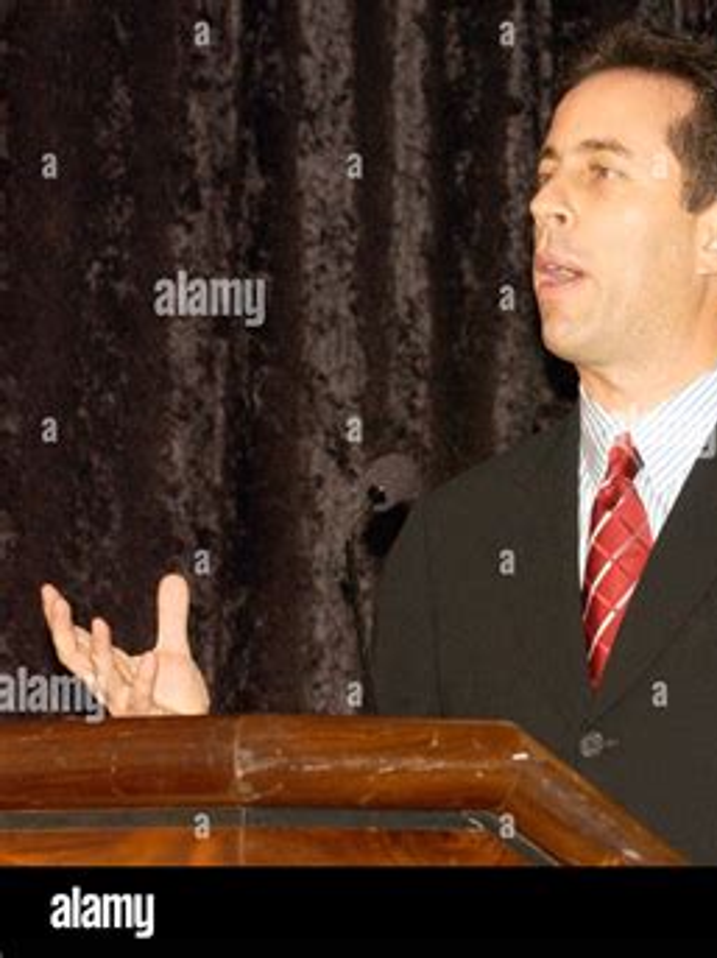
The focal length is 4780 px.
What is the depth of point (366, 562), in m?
5.242
